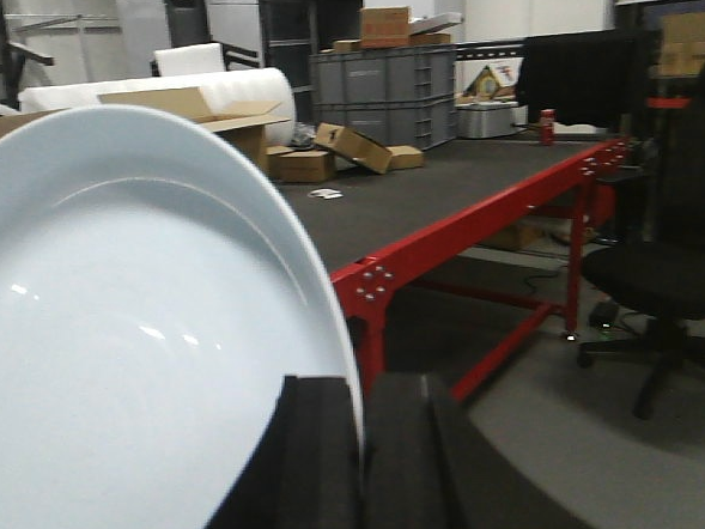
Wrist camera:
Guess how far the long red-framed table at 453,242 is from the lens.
1.51 meters.

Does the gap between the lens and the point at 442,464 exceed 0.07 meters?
Yes.

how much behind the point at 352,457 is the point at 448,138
It's 2.57 meters farther away.

